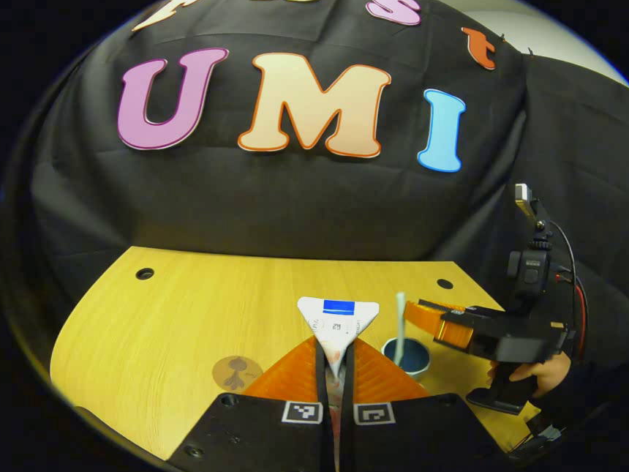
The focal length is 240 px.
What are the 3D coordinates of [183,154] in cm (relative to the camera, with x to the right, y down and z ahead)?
(-32.5, -22.3, 47.6)

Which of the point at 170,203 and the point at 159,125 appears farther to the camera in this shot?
the point at 170,203

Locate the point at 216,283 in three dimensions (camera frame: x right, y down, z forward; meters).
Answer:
(-0.245, 0.131, 0.537)

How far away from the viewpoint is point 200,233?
1.946 ft

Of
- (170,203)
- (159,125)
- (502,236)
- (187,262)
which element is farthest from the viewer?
(502,236)

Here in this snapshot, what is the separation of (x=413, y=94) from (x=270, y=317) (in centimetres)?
75.3

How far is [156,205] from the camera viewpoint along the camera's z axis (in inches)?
20.41

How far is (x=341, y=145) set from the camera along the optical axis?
552 mm

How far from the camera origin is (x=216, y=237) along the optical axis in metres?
0.61

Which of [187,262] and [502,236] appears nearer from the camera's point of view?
[187,262]

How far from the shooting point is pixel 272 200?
59.1cm

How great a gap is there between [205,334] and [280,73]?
2.173 ft

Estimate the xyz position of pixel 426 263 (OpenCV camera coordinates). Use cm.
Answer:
(41.5, 11.4, 79.3)

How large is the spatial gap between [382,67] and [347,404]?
0.73 meters

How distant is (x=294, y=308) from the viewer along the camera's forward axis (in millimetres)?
499

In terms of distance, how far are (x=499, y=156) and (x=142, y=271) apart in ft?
4.12

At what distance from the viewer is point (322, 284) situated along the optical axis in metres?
0.60

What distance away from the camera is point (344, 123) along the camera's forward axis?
52.5 centimetres

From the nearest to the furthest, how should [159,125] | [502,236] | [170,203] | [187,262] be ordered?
[159,125], [170,203], [187,262], [502,236]

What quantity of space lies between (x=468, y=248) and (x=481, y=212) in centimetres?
17.4

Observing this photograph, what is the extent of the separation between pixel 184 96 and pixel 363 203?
1.922 ft

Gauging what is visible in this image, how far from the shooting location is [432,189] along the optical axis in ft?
2.18

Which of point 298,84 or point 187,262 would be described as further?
point 187,262
